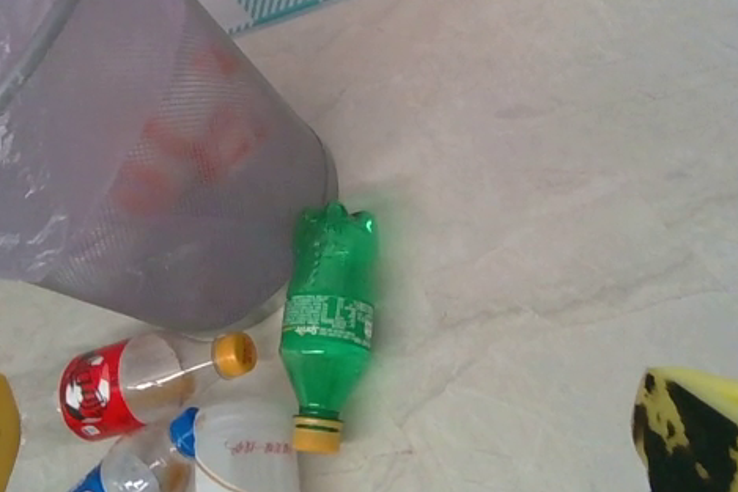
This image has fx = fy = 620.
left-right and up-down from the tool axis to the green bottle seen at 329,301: right by 1 centimeter / down by 18 centimeters
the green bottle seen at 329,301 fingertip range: 31 centimeters
